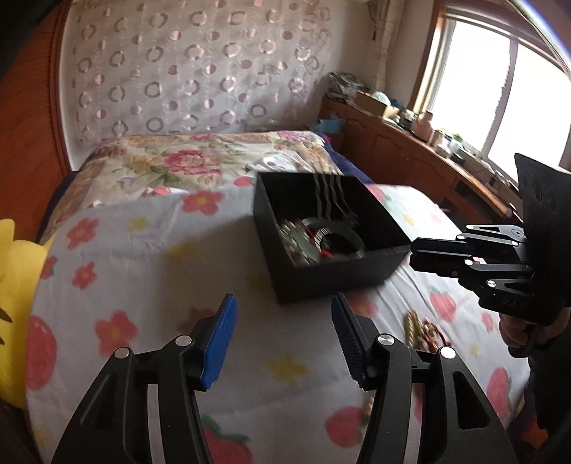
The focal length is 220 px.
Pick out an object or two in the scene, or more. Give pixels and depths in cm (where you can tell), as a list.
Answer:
- floral sheet [143,268]: 17.7 cm
- open black jewelry box [335,264]: 15.5 cm
- pale-green bangle [334,241]

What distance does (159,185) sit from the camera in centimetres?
69.6

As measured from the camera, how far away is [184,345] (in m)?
0.070

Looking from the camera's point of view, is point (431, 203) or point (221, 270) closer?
point (221, 270)

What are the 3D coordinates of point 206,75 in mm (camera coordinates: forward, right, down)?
(1307, -636, -1355)

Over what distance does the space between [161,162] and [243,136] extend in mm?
533

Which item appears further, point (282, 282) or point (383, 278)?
point (383, 278)

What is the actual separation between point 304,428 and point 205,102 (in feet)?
6.623

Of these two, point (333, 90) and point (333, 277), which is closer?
point (333, 277)

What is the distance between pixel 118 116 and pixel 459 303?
217.9 centimetres

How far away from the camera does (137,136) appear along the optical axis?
3.008 ft

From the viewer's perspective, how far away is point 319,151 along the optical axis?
112.4 cm

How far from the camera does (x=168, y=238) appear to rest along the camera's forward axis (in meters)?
0.208

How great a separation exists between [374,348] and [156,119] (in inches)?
79.63

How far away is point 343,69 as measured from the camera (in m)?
1.645

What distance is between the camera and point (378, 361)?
0.222 ft

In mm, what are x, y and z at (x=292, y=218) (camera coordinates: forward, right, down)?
(255, 9, -28)

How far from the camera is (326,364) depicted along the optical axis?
0.150 m
